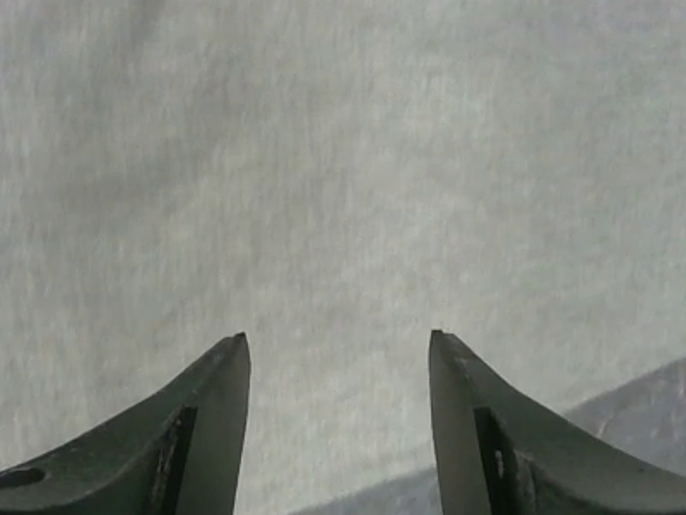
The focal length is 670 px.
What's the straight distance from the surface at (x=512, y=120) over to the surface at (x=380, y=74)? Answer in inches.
2.8 inches.

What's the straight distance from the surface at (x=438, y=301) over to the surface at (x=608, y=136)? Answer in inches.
5.0 inches.

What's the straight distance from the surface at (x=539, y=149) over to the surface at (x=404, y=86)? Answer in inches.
3.2 inches.

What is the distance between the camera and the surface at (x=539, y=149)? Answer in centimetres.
31.8 centimetres.

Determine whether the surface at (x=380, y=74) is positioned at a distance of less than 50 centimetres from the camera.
Yes.

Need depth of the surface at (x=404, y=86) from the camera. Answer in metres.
0.280 metres.

